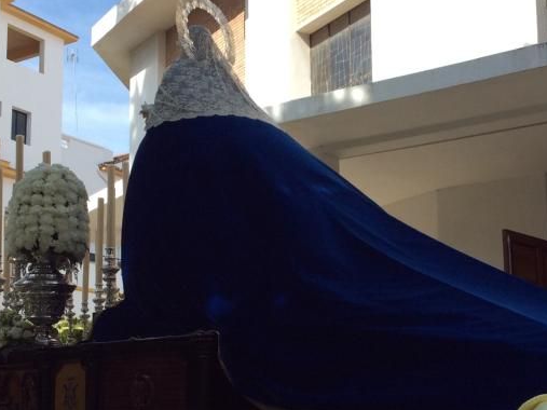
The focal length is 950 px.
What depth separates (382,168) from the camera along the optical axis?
29.8ft

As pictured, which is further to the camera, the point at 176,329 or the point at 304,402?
the point at 176,329

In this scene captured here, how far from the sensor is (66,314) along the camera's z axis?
17.3 feet

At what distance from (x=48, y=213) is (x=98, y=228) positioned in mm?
448

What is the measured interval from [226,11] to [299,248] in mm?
10683

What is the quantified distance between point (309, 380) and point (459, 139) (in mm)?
5033

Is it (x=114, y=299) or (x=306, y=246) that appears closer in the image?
(x=306, y=246)

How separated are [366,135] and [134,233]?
4318 millimetres

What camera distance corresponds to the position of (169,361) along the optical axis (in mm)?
4009

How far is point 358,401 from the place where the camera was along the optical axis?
139 inches

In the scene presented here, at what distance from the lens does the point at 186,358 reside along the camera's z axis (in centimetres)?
394

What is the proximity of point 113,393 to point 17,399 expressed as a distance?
75 centimetres

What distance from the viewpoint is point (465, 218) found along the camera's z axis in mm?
9609

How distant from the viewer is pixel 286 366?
366cm

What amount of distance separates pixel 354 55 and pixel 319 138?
3033mm

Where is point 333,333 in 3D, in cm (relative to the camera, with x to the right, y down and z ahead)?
(23, 50, 363)

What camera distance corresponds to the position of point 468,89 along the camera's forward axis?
7.21 m

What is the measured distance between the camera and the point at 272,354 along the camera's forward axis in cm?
369

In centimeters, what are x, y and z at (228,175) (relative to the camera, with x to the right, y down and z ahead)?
(-19, -13, 404)

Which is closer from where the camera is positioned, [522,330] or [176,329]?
[522,330]

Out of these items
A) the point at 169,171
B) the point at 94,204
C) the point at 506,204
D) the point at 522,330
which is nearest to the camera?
the point at 522,330

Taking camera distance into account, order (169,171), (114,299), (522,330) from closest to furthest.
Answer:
(522,330), (169,171), (114,299)

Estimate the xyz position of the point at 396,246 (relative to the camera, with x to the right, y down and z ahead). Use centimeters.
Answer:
(52, 17, 397)
